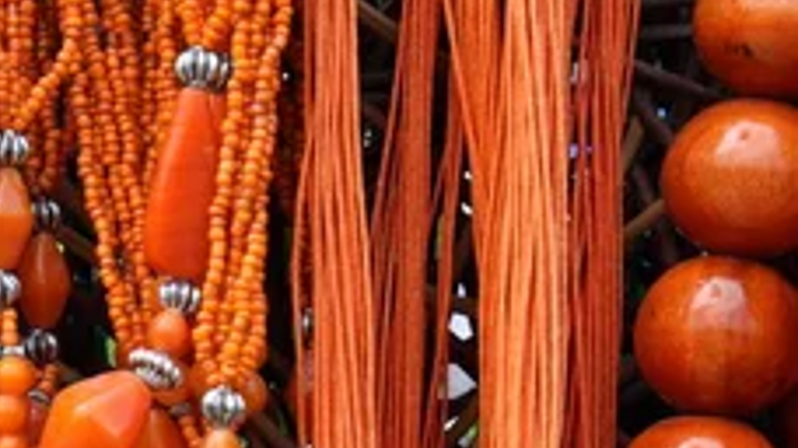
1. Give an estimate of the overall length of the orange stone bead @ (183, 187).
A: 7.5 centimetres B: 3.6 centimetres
B
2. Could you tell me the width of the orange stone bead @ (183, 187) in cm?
1.2 centimetres.
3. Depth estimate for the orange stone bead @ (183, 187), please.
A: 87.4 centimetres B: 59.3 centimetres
B
